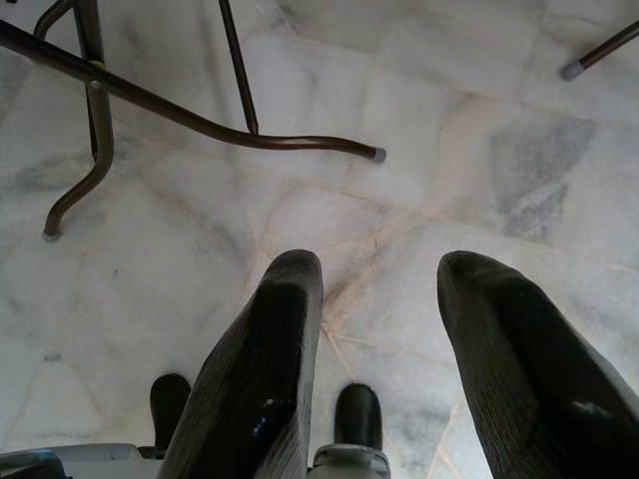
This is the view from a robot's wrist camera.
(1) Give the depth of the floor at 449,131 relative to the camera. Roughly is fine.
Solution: About 74 centimeters.
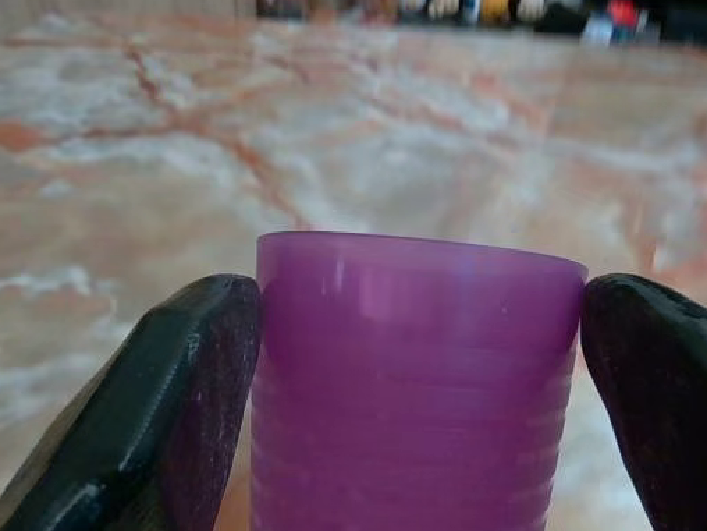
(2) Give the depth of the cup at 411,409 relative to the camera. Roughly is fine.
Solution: About 9 centimeters.
